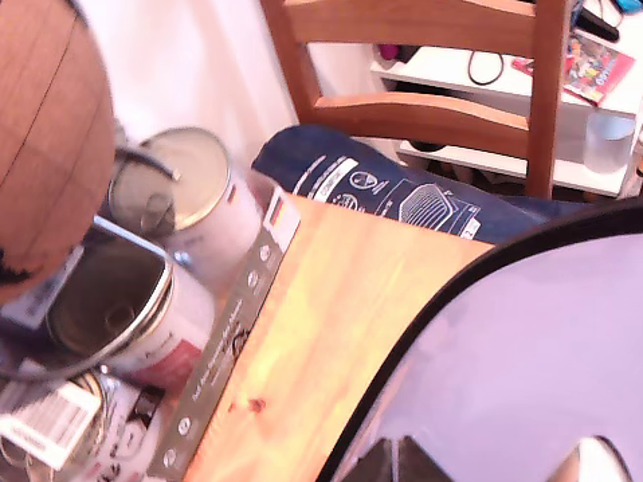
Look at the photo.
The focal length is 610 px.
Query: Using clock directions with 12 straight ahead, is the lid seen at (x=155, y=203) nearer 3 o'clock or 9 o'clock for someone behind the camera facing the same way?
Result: 9 o'clock
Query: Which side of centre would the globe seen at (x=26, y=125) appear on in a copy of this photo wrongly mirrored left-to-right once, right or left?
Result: Right
